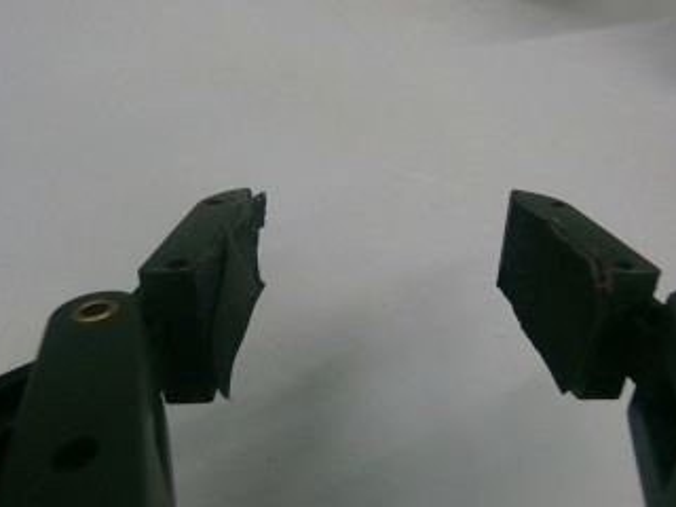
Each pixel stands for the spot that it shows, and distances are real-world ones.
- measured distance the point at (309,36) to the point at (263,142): 3.3 inches
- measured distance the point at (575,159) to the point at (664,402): 6.3 inches
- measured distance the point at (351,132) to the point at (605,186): 4.4 inches
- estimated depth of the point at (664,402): 2.6 inches
